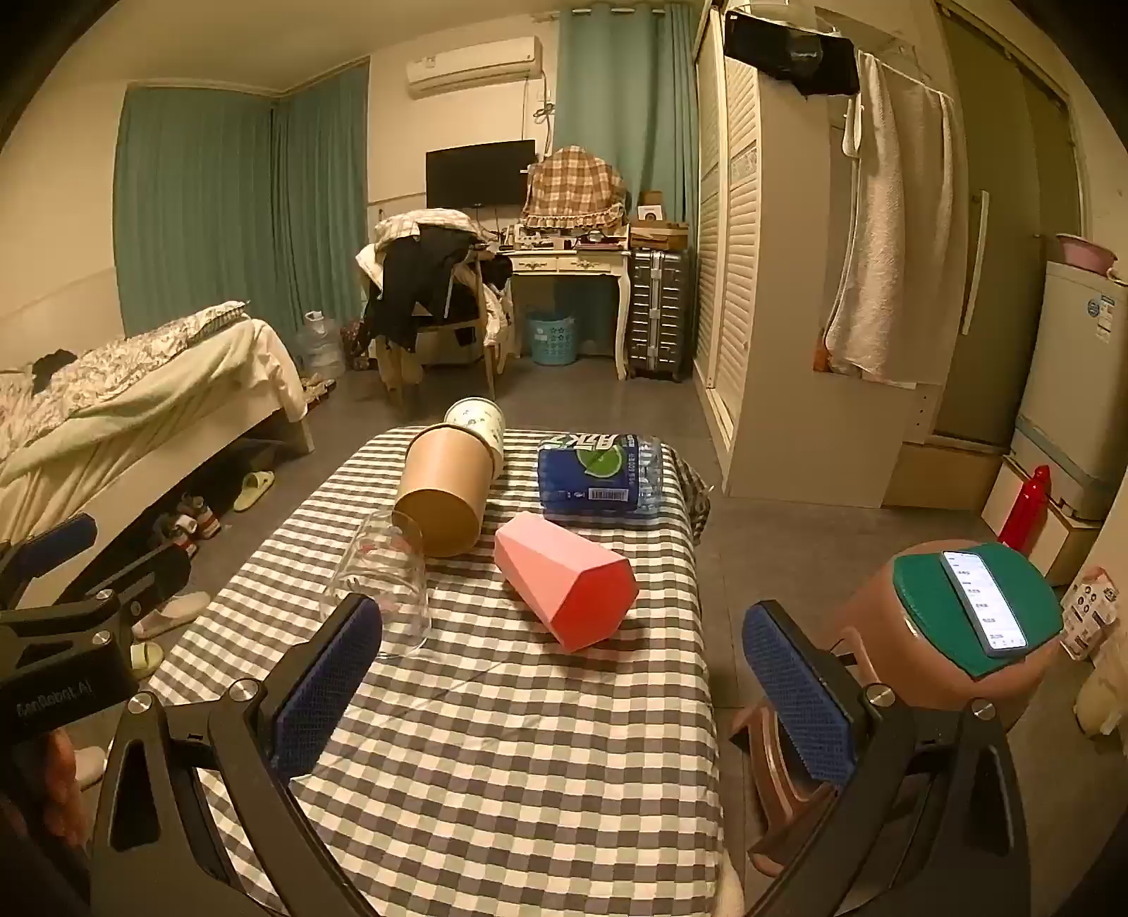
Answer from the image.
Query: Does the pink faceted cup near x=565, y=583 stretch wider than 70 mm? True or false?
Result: False
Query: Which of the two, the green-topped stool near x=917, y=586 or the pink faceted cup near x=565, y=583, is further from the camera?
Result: green-topped stool
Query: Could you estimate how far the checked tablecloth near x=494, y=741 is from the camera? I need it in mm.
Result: 211
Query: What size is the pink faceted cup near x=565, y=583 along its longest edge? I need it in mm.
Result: 108
